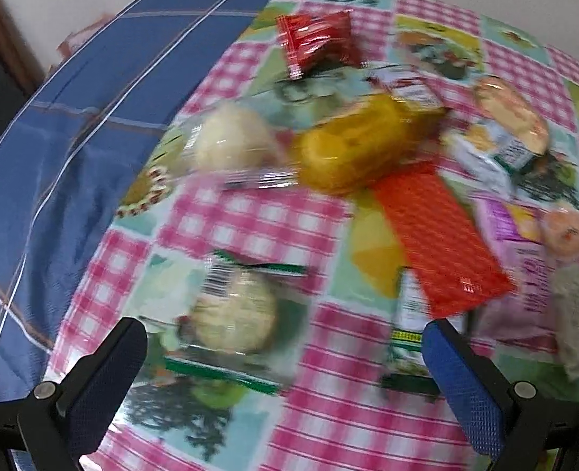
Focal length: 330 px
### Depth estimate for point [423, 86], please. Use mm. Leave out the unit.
241

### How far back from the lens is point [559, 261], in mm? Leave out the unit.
192

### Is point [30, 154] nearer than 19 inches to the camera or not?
yes

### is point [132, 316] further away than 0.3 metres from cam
no

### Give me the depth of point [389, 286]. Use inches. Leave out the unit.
7.7

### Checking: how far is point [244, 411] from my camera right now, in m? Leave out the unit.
0.167

